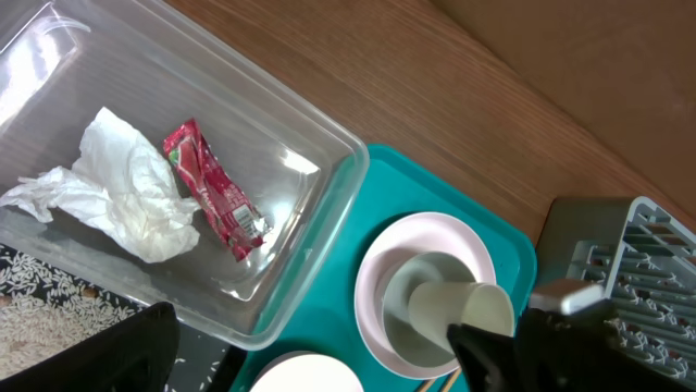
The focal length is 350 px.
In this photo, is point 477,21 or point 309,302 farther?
point 477,21

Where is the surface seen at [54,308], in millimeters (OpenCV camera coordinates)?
(-252, 95, 298)

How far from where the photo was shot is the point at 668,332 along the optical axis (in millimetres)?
518

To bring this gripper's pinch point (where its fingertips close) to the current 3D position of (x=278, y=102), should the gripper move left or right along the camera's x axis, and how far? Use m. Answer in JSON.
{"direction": "left", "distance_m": 0.055}

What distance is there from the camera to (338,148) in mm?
328

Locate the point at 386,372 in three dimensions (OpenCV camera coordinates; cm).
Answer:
(4.2, 19.9, 39.8)

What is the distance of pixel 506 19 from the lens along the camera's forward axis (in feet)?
1.411

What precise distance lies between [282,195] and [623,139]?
1.647ft

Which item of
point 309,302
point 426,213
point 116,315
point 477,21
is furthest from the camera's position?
point 477,21

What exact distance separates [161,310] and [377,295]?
0.322 metres

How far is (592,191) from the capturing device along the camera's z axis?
536 mm

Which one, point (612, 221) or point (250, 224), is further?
point (612, 221)

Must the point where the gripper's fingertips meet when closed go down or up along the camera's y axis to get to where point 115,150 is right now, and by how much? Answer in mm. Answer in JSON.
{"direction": "up", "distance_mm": 73}

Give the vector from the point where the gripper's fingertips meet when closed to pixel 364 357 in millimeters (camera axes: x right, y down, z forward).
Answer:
(18, 144, 295)

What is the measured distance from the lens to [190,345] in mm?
332

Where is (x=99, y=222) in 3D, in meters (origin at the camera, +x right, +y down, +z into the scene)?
(-0.199, 0.020, 0.278)

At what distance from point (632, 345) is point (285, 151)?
0.572 metres

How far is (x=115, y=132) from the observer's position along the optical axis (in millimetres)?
305

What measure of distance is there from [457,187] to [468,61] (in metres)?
0.169

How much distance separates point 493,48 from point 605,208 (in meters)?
0.253

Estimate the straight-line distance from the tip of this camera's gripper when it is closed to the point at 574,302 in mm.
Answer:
170

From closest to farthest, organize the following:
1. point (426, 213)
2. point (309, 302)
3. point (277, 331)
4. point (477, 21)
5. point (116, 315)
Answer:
point (277, 331), point (116, 315), point (309, 302), point (426, 213), point (477, 21)

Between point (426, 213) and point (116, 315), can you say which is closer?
point (116, 315)

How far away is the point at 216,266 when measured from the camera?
344mm

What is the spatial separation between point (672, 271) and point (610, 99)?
0.257m

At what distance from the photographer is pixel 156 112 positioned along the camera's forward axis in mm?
334

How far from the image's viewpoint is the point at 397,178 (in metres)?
0.420
